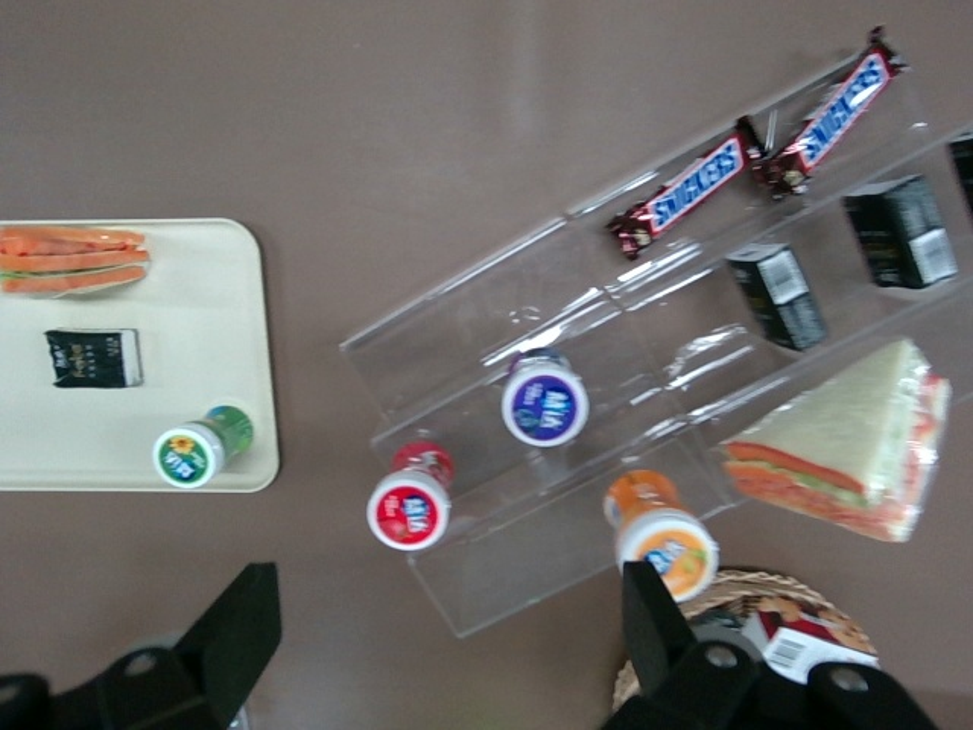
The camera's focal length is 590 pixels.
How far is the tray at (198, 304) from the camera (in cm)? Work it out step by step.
True span: about 26.8 cm
Edges: (139, 221), (139, 490)
Span in the image = 490 - 221 = 269 px
Depth = focal length * true span / span in the image = 590 * 26.8 / 269 = 58.8 cm
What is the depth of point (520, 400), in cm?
38.8
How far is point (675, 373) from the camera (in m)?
0.550
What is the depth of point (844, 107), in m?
0.457
